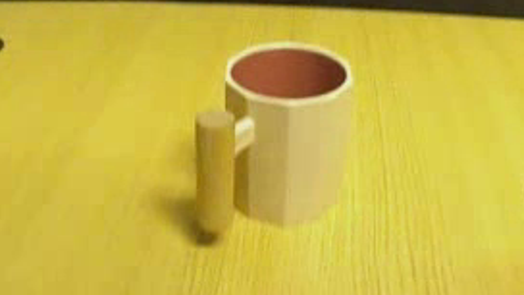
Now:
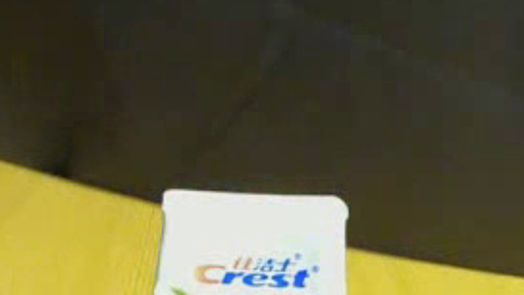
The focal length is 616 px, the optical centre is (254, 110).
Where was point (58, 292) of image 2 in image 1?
[189, 63]
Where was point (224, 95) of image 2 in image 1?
out of view
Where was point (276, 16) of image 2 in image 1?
out of view
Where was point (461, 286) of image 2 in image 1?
out of view
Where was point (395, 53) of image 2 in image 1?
out of view
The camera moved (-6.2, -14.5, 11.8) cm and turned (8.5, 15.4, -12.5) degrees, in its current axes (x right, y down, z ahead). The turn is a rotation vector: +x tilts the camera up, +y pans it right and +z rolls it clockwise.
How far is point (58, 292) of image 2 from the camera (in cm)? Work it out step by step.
Same point in image 1: (189, 63)
Lens distortion: too large to triangulate
Depth ≈ 41.5 cm
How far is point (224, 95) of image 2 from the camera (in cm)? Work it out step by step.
Same point in image 1: out of view, so can't triangulate
Depth ≈ 47.1 cm
